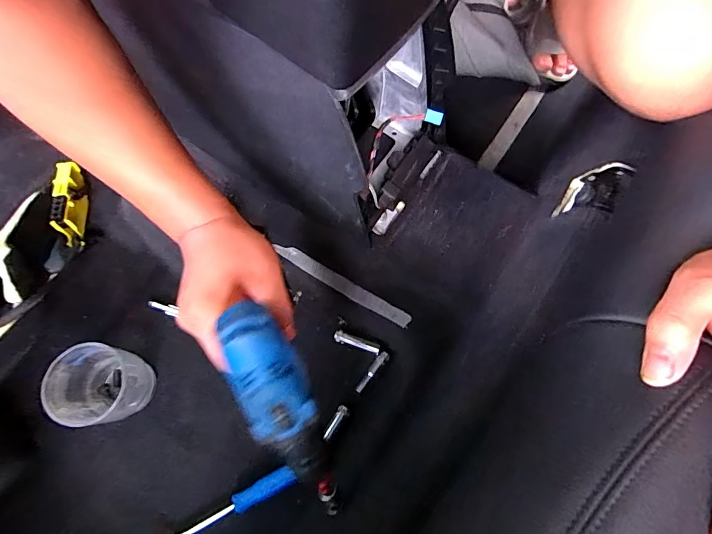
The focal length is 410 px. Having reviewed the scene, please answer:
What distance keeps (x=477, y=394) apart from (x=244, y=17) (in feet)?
1.126

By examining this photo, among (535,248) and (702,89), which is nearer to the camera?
(702,89)

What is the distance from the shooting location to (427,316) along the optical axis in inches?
19.46

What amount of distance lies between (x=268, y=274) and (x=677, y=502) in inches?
11.27

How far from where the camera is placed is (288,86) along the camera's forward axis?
13.12 inches

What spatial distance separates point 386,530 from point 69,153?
1.295 ft

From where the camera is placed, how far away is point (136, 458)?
52.2 cm

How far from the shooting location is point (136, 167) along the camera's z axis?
1.071 feet

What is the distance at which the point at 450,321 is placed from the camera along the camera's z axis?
47.6cm

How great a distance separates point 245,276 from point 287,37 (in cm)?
17.8

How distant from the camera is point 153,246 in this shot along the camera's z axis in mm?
585

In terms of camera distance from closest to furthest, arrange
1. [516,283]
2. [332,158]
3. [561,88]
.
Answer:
[332,158]
[516,283]
[561,88]

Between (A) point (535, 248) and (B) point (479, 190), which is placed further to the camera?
(B) point (479, 190)

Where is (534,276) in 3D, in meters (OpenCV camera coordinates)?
(0.182, 0.010, 0.417)

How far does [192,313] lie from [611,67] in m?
0.392

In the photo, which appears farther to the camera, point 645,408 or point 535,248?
point 535,248

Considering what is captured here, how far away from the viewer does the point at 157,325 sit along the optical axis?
57.7cm

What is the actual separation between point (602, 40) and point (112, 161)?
405 millimetres

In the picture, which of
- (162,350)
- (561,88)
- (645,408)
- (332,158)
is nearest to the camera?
(645,408)

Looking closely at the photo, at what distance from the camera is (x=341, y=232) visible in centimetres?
49.4

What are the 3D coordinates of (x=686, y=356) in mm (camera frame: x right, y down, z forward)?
(170, 46, 211)

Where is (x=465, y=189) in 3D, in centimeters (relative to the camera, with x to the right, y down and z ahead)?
(13.6, -9.7, 51.0)

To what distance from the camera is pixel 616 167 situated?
448 mm
